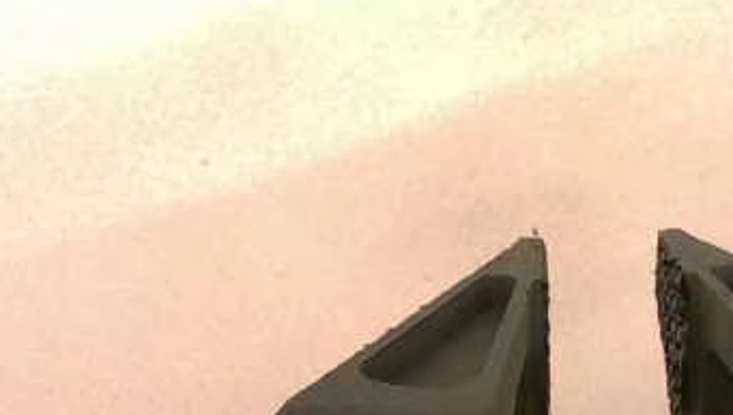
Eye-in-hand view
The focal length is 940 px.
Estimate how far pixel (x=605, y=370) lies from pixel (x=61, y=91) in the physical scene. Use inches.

9.5 in.

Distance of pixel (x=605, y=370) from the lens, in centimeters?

37.2 cm.

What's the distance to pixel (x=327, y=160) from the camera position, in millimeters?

379 mm.

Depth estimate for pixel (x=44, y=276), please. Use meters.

0.396 m.

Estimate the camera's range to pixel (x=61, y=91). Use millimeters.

390 mm.

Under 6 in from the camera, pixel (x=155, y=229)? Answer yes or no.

No.

